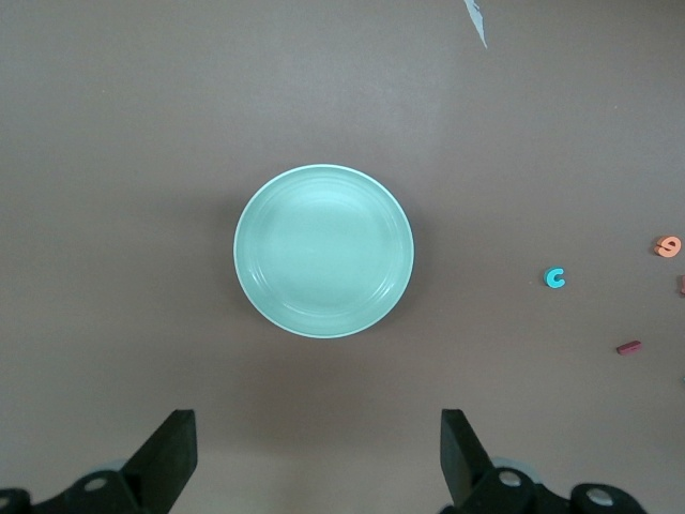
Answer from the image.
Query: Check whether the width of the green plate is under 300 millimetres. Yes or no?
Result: yes
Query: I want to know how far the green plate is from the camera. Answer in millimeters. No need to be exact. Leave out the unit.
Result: 472
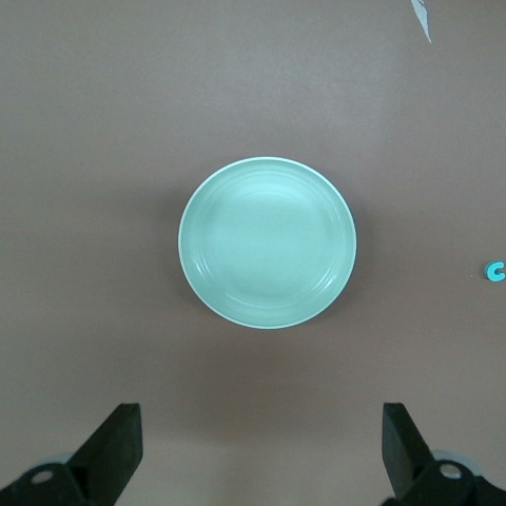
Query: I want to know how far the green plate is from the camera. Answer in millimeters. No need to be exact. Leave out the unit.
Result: 470
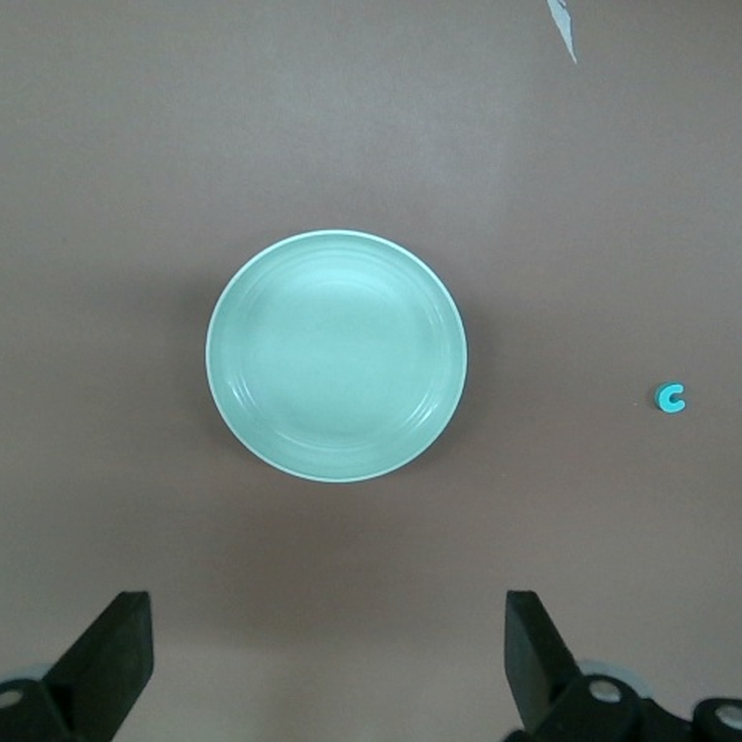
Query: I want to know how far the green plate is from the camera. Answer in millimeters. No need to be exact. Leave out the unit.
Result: 470
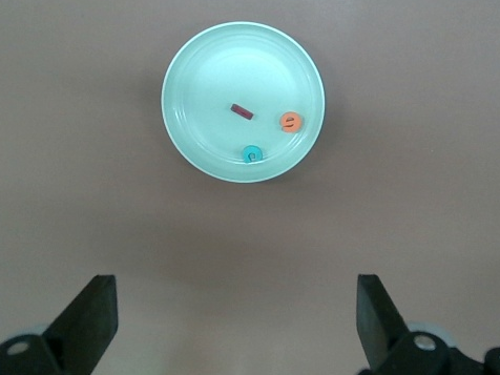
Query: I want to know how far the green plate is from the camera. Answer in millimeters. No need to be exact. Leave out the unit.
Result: 500
